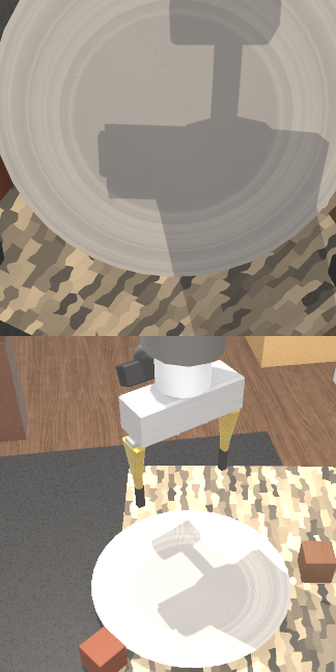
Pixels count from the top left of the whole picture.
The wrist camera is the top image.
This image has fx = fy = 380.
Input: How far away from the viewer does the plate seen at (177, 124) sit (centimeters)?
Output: 28.0 cm
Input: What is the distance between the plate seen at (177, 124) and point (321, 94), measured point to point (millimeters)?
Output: 103 mm
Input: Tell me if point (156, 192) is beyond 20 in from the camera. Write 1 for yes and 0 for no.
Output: 0
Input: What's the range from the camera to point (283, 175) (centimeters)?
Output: 29.1 cm
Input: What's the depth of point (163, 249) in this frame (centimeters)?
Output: 31.5 cm
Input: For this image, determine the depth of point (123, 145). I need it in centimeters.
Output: 28.7 cm
